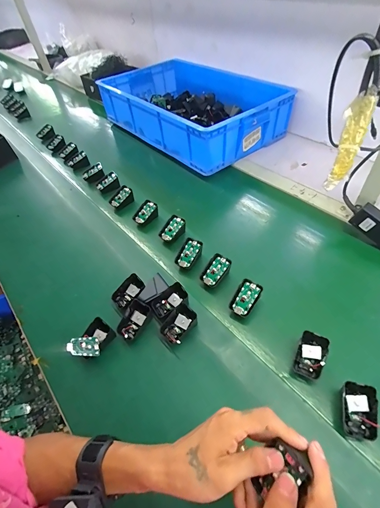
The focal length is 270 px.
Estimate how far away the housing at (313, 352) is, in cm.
44.6
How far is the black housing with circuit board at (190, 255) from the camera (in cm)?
61.2
